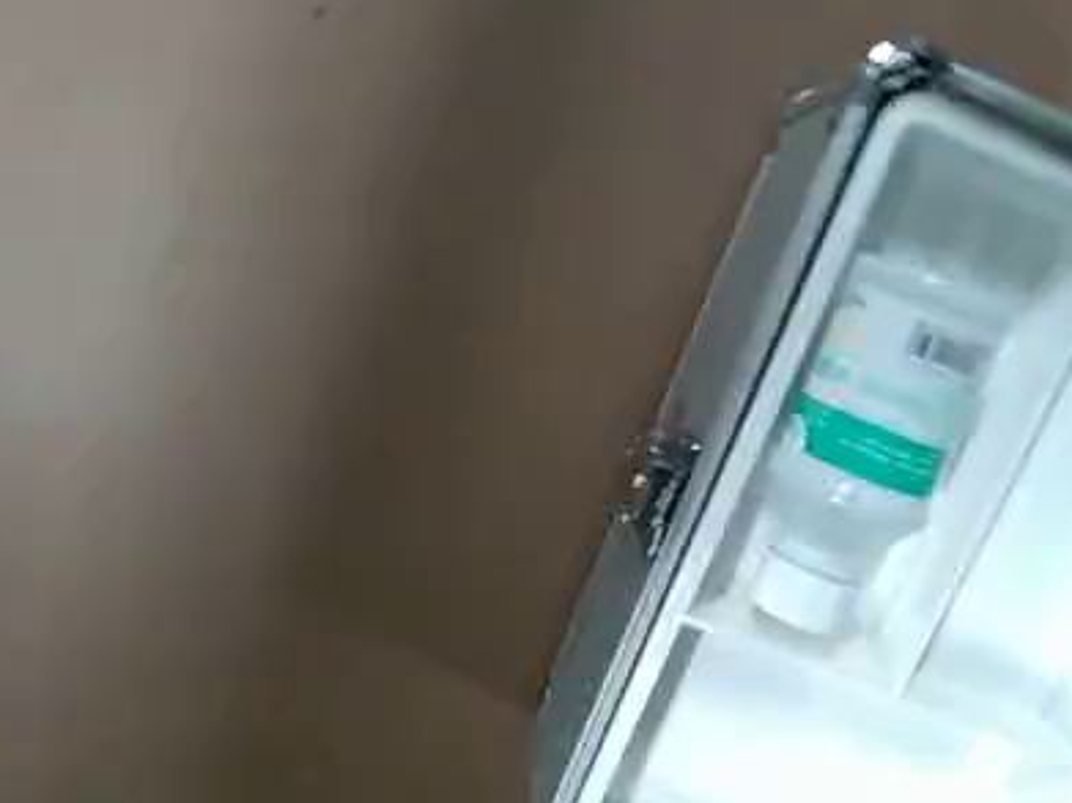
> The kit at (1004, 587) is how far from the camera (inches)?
12.8 inches
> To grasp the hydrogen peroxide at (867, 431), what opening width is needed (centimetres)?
4.2 centimetres
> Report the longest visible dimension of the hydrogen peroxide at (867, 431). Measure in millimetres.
96 millimetres
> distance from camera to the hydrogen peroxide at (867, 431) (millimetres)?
266 millimetres
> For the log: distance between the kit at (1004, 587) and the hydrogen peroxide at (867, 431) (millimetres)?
92 millimetres
